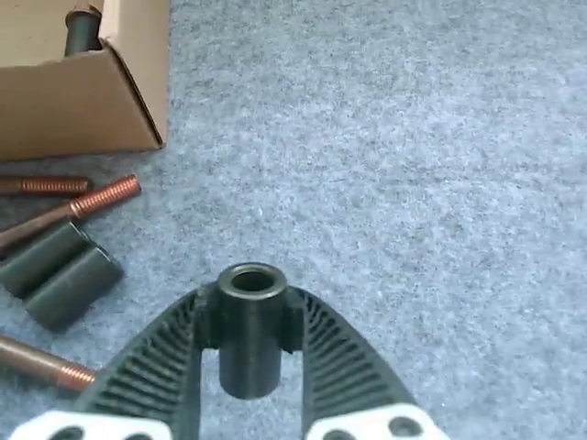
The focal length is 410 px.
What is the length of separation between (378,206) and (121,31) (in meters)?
0.126

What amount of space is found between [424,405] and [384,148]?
0.116 metres

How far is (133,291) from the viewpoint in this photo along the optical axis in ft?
0.590

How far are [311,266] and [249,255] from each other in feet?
0.094

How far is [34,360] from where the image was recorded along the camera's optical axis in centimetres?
15.8

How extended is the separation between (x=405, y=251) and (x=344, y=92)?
9.0 cm

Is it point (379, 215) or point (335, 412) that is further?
point (379, 215)

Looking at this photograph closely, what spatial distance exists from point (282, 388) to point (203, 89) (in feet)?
0.498

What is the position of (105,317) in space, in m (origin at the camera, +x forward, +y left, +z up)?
(0.175, 0.082, -0.041)

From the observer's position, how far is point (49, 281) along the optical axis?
0.532 feet

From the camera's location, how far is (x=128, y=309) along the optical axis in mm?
177

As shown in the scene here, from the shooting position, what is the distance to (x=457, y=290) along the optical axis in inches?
6.98

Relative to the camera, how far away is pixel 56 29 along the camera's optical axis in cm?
23.1

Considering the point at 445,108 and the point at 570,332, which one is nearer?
the point at 570,332

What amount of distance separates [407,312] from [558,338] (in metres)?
0.060

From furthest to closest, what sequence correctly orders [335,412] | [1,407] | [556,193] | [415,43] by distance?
[415,43] → [556,193] → [1,407] → [335,412]

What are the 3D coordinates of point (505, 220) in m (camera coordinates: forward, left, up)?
(0.189, -0.094, 0.000)

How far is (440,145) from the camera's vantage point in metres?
0.204

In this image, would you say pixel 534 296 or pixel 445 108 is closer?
pixel 534 296

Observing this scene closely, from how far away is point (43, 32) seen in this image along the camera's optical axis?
23.0 centimetres

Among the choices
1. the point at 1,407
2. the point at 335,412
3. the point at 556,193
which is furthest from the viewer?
the point at 556,193

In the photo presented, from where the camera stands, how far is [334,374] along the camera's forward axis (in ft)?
0.295

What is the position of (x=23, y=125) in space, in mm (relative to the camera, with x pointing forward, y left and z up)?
(169, 113, 39)
